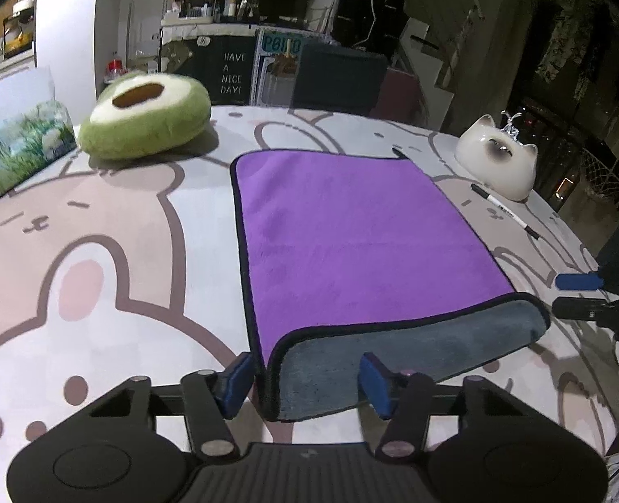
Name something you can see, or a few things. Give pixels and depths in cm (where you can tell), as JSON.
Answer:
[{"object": "purple towel", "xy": [349, 234], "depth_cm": 28.8}, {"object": "avocado plush", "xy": [144, 117], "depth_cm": 28.4}, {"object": "tissue pack", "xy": [21, 152]}, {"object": "marker pen", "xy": [505, 210], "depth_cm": 43.9}, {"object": "counter", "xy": [102, 242], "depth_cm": 23.1}]

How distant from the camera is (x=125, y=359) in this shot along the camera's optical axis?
165mm

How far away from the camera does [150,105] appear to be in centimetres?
28.6

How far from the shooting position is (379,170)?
40.9 centimetres

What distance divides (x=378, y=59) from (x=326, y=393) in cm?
128.1

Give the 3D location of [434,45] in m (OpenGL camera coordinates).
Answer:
(0.904, 1.548, -1.750)

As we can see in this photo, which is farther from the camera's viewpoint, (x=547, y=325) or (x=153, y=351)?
(x=547, y=325)

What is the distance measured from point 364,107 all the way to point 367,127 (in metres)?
0.771

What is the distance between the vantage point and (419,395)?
3.23 inches

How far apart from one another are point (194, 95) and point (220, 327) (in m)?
0.278

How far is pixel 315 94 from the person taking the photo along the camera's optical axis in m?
1.093

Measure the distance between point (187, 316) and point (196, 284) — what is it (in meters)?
0.030

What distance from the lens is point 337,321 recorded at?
0.213 m

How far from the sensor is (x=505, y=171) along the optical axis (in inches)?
18.24

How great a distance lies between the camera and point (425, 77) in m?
1.954

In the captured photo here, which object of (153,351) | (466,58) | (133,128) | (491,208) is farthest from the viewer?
(466,58)

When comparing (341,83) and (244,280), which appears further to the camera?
(341,83)

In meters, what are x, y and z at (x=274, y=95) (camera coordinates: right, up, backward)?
(-0.221, 1.038, -1.829)
